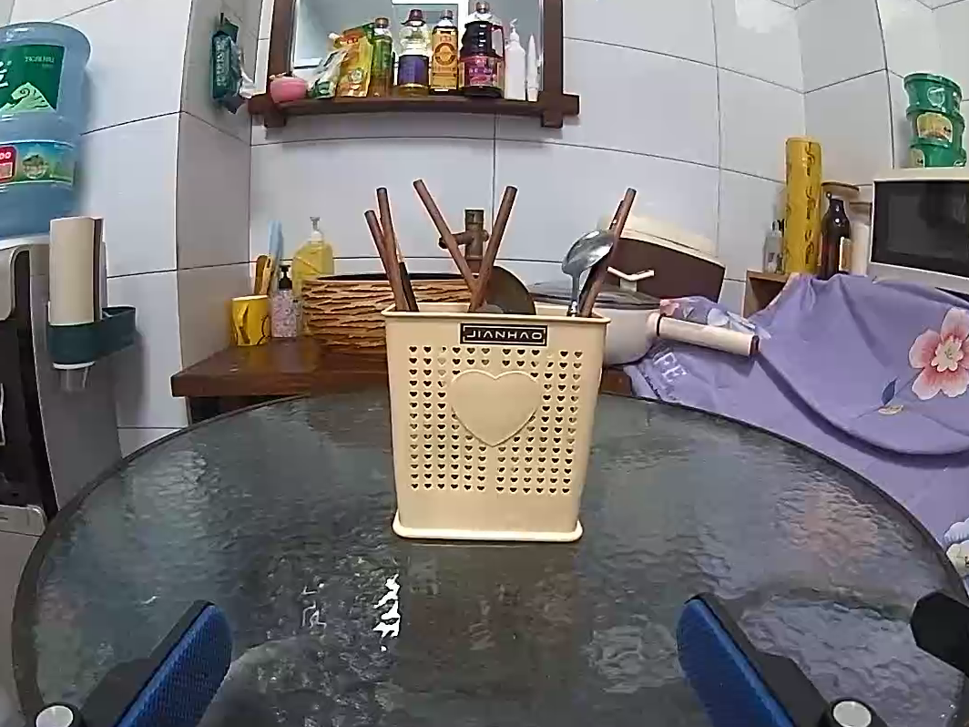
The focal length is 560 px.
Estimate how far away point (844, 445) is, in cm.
71.9
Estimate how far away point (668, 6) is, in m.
1.070
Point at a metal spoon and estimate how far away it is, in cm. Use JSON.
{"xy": [596, 244], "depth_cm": 38.5}
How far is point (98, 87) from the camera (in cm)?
74.8
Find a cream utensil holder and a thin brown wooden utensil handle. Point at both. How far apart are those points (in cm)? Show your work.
Cream utensil holder: at (494, 396), depth ≈ 35.0 cm
Thin brown wooden utensil handle: at (484, 277), depth ≈ 36.1 cm
Gap in the image plane ≈ 8.1 cm
Depth gap = 36.1 - 35.0 = 1.1 cm
Distance = √(gap in the image plane² + depth gap²) = √(8.1² + 1.1²) = 8.2 cm
